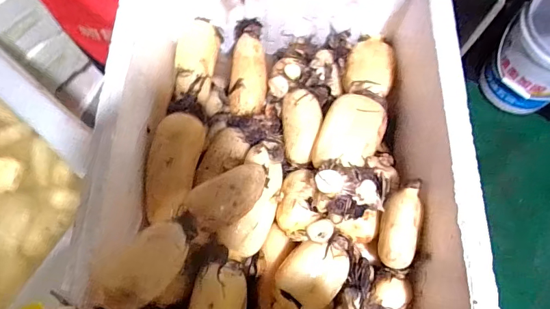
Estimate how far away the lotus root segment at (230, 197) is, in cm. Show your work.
Edge pixels: (185, 208), (265, 171)
Actual size ≈ 10.8 cm
Size in the image = √((265 − 185)² + (208 − 171)²) = 88 px
Focal length ≈ 400 px
Distance = focal length × actual size ÷ size in the image = 400 × 10.8 ÷ 88 = 49.1 cm
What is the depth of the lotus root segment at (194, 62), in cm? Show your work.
Edge pixels: (197, 18), (179, 98)
Actual size ≈ 13.1 cm
Size in the image = √((197 − 179)² + (98 − 18)²) = 82 px
Distance = focal length × actual size ÷ size in the image = 400 × 13.1 ÷ 82 = 63.9 cm
